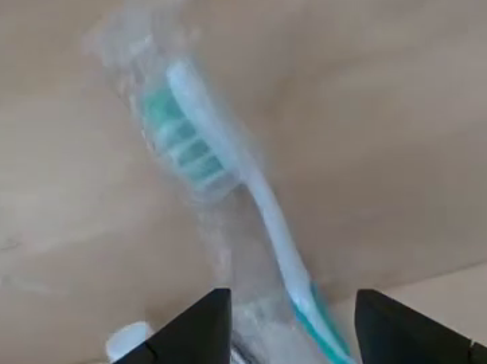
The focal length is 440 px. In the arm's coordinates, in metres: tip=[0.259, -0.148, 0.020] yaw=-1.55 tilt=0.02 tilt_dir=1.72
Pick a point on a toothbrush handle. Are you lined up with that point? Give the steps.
Toothbrush handle: at (326, 336)
Where the gripper would land: (290, 264)
Error right in the image ≈ 0.012 m
Error up in the image ≈ -0.025 m
Image right, in the arm's axes = (cos(yaw), sin(yaw)) = (cos(-1.55), sin(-1.55)) = (0.021, -1.000)
Image up, in the arm's axes = (-sin(yaw), cos(yaw)) = (1.000, 0.021)
Move = error right × image right + error up × image up = 0.012 × (0.021, -1.000) + (-0.025) × (1.000, 0.021) = (-0.025, -0.013) m
Target = tip + move = (0.259, -0.148) + (-0.025, -0.013) = (0.234, -0.161) m
Length of the move = √((-0.025)² + (-0.013)²) = 0.028 m
Lined up (within 0.02 m)? 0.028 ≥ 0.02, so no
